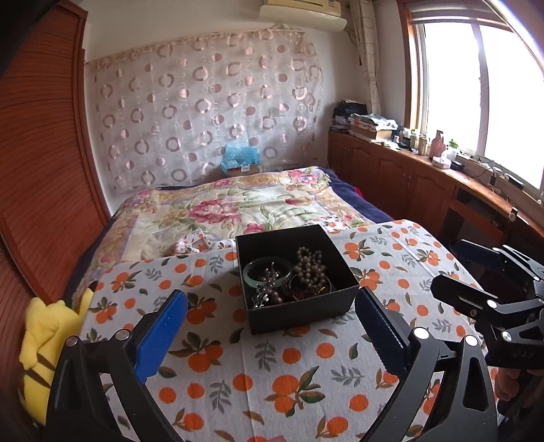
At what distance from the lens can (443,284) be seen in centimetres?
10.3

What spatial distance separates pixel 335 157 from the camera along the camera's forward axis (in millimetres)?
2069

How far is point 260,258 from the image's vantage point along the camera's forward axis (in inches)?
12.34

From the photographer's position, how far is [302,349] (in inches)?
8.21

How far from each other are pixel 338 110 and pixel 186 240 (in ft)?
6.46

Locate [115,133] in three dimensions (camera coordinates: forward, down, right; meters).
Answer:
(1.410, -0.935, -1.486)

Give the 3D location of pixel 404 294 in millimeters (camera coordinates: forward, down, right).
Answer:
(257, 94, 199)

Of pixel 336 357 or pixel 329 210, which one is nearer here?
pixel 336 357

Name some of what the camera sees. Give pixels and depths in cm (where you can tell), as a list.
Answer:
- floral quilt (237, 203): 112.2 cm
- orange-print cloth (237, 374): 18.4 cm
- silver hairpin (265, 292): 24.5 cm
- black open box (289, 320): 21.8 cm
- yellow plush toy (44, 340)
- green bangle (267, 272)

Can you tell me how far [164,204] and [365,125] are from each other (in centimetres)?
166.7

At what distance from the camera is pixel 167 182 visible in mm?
1870

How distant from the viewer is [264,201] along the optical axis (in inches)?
44.76

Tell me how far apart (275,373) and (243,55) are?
217.0 centimetres

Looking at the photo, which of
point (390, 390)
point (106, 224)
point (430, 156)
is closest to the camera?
point (390, 390)

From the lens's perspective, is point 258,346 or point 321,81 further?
point 321,81

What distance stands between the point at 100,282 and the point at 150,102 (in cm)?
186.5

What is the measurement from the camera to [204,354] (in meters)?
0.20

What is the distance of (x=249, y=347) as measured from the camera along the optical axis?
0.694 ft
